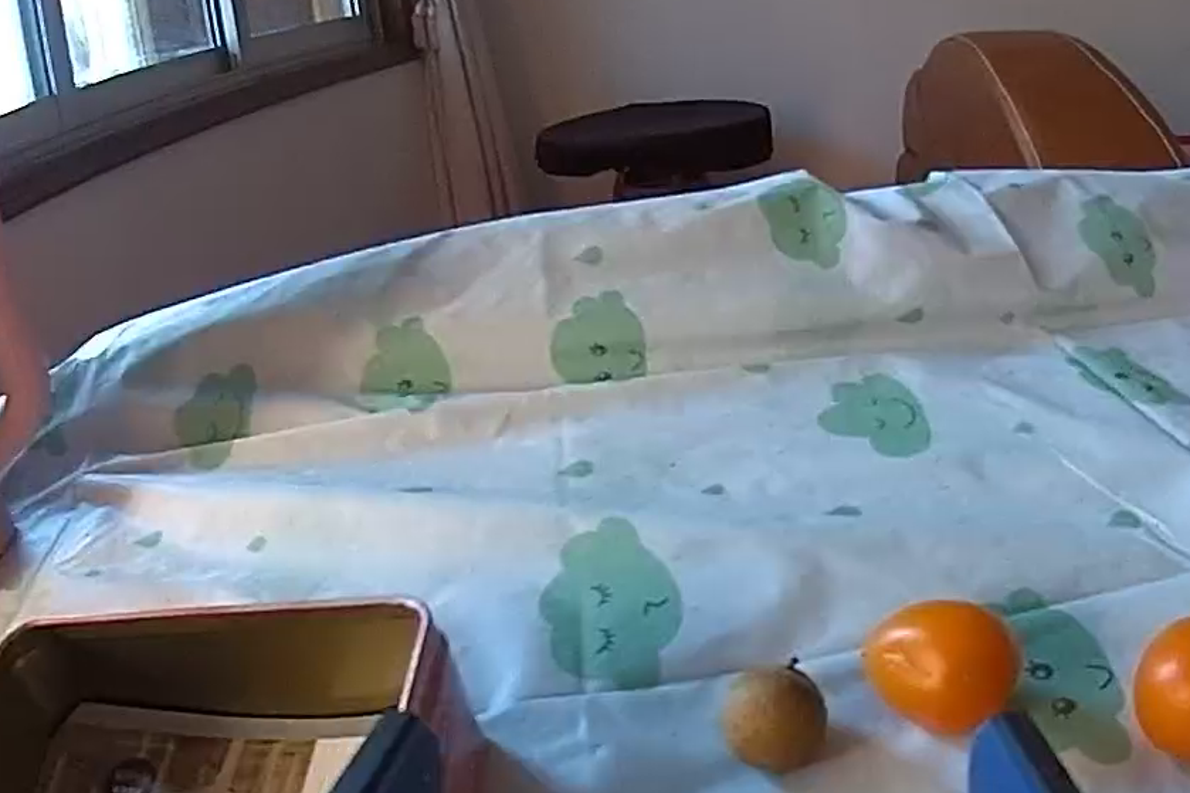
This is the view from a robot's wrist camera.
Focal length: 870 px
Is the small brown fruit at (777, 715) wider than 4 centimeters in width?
No.

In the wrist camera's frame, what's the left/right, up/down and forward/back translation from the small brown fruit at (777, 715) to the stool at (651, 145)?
Left 13.5 centimeters, up 88.1 centimeters, forward 171.9 centimeters.

